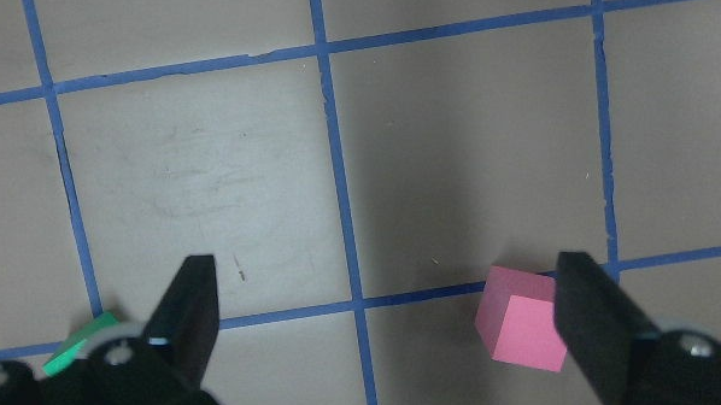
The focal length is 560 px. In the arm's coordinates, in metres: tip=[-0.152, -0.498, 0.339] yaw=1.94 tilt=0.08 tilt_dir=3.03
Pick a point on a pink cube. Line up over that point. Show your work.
Pink cube: at (513, 322)
Spot straight below the gripper: (353, 120)
Gap right in the picture ≈ 0.128 m
Gap up in the picture ≈ -0.164 m
Picture right, in the arm's axes = (cos(yaw), sin(yaw)) = (cos(1.94), sin(1.94)) = (-0.361, 0.933)
Picture up, in the arm's axes = (-sin(yaw), cos(yaw)) = (-0.933, -0.361)
Move = gap right × picture right + gap up × picture up = 0.128 × (-0.361, 0.933) + (-0.164) × (-0.933, -0.361) = (0.107, 0.179) m
Target = tip + move = (-0.152, -0.498) + (0.107, 0.179) = (-0.045, -0.319) m
Length of the move = √(0.107² + 0.179²) = 0.209 m
Lined up to begin with (within 0.02 m)? 0.209 ≥ 0.02, so no
